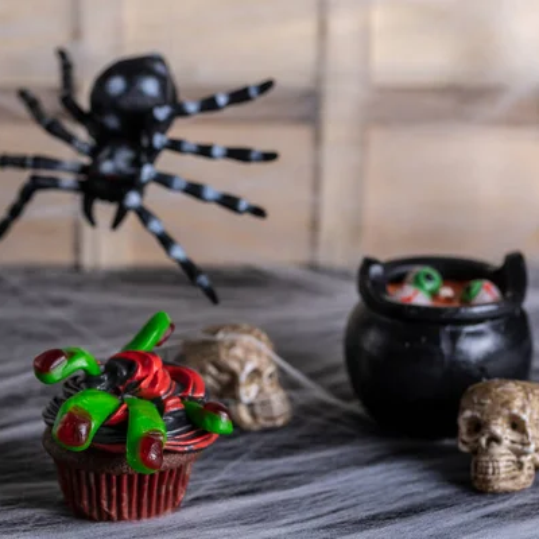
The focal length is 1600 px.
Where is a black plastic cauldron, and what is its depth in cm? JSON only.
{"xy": [433, 344], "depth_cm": 72.9}
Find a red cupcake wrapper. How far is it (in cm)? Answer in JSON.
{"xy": [119, 484], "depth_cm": 66.2}
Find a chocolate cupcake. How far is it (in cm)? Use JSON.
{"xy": [125, 426], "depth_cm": 65.0}
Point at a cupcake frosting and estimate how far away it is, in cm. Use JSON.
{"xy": [142, 387], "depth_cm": 66.4}
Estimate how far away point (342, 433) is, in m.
0.768
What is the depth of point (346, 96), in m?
1.082
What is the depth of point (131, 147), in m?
0.747
